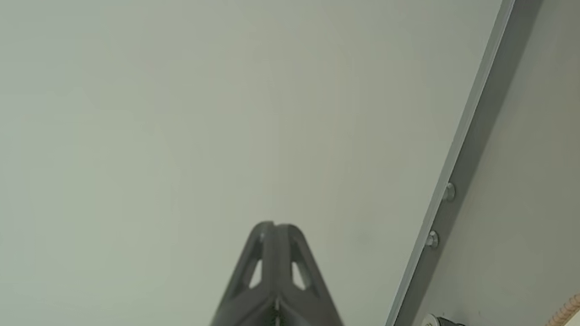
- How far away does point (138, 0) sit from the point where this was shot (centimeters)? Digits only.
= 55.7
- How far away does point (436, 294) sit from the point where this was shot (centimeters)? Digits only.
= 87.3
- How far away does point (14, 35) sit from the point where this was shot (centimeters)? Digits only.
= 53.8
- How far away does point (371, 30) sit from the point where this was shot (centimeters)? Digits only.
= 62.4
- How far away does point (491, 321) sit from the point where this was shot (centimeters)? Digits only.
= 70.6
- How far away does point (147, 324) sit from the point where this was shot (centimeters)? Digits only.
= 79.8
